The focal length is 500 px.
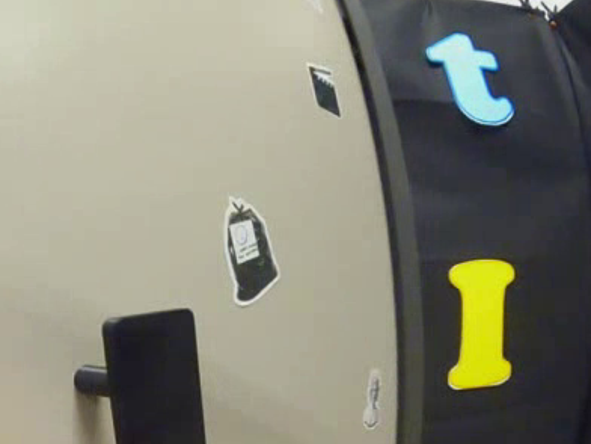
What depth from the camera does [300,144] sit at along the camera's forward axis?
281 mm

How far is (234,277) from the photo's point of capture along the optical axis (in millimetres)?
200

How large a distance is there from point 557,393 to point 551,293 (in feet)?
0.835

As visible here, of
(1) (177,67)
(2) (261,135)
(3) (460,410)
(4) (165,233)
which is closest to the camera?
(4) (165,233)

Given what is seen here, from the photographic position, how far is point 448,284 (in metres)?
0.960

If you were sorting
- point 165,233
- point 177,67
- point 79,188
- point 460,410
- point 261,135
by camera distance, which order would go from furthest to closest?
point 460,410 → point 261,135 → point 177,67 → point 165,233 → point 79,188

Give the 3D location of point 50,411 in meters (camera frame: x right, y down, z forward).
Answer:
(-0.066, 0.059, 0.110)

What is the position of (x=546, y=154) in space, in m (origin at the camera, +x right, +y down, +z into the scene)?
(0.596, -0.193, 1.018)

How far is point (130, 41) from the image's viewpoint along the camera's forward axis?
17.2cm

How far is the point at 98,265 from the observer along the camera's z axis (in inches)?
5.47

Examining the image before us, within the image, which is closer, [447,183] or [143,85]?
[143,85]

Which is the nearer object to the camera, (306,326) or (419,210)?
(306,326)

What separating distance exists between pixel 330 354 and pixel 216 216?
0.127 m

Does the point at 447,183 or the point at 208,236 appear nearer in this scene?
the point at 208,236

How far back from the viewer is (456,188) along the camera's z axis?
0.992m

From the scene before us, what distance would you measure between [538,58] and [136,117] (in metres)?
1.226

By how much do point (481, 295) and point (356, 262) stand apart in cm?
74.3

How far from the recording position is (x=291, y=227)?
0.826ft

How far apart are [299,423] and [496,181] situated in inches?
36.10

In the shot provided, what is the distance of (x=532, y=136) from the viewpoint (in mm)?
1023

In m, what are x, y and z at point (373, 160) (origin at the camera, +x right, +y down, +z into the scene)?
(0.065, -0.057, 0.394)

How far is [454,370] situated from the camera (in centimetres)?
93.4

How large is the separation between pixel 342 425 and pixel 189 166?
20.1cm
